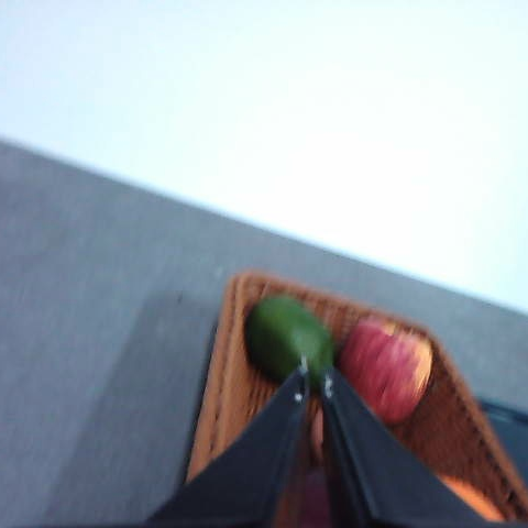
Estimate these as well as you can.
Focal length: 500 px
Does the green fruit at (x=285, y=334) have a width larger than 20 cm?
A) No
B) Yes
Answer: A)
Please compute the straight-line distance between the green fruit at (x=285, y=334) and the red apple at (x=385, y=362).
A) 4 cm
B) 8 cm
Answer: B)
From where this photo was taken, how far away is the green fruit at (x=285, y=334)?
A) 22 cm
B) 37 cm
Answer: B)
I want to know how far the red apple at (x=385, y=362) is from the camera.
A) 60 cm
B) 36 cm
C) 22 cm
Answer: B)
